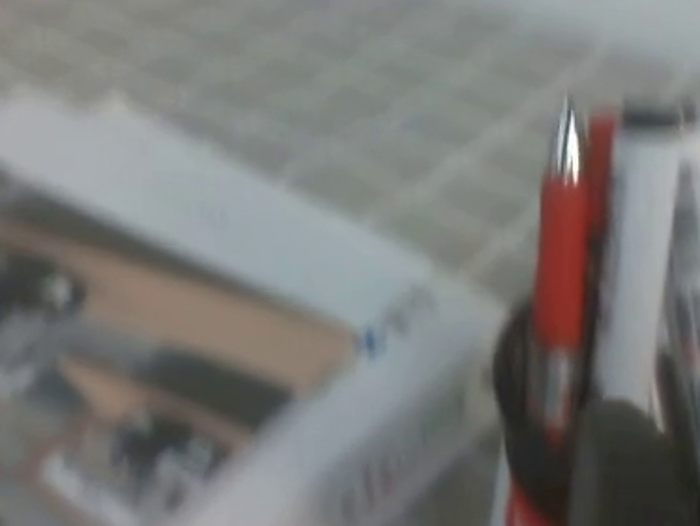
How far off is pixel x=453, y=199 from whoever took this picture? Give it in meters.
The camera is 0.497 m from pixel x=453, y=199.
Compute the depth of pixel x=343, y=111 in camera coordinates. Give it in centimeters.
Its depth is about 55.5 cm.
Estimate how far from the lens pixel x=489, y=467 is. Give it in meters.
I'd estimate 0.381 m.
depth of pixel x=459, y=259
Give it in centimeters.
Its depth is about 46.0 cm.
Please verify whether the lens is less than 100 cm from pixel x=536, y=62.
Yes
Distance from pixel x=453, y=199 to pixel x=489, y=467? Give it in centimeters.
Roughly 15.1 cm in a straight line.
